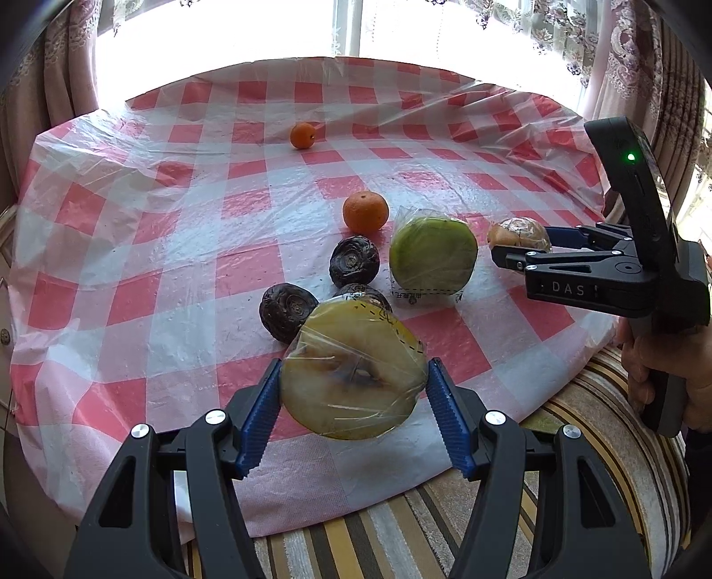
Looking at this photo, what's the depth of the surface at (364, 151), in mm? Roughly is fine.
399
Please report the distance between the lens and the surface at (319, 81). Report lengths in mm. Roughly is fine.
429
Estimate the camera's range to the surface at (521, 99). Report lengths in mm. Roughly is fine.
402
Compute the depth of the surface at (321, 90) in camera coordinates. Report lengths in mm. Roughly is fine.
437
Determine whether the surface at (420, 227) or the surface at (338, 90) is closer to the camera.
surface at (420, 227)
how far is it the surface at (521, 99) to the surface at (321, 90)
Report lengths in mm. Roughly is fine.
432
